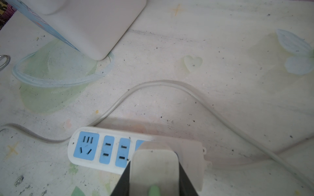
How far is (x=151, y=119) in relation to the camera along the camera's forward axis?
0.610 ft

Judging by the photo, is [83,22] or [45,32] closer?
[83,22]

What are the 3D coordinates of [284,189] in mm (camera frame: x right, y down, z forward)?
(162, 101, 136)

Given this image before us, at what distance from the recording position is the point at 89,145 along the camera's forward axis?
0.159 metres

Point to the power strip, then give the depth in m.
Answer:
(102,149), 0.154 m

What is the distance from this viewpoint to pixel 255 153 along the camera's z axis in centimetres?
15.1

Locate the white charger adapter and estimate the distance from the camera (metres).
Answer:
(153, 157), 0.079 metres

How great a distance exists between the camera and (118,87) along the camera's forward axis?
21.4 centimetres

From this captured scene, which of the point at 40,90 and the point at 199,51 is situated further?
the point at 40,90

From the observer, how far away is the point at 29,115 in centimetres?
22.6

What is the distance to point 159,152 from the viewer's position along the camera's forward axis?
8.0 cm

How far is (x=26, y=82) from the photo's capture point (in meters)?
0.255

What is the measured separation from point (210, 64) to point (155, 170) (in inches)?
7.64

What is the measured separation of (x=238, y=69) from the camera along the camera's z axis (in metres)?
0.190

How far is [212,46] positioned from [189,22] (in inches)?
2.86

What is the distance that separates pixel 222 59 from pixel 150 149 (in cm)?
20.3

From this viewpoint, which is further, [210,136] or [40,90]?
[40,90]

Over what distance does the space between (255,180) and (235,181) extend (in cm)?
2.4

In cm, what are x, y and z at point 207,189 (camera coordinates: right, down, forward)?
(7.1, 10.9, 14.7)
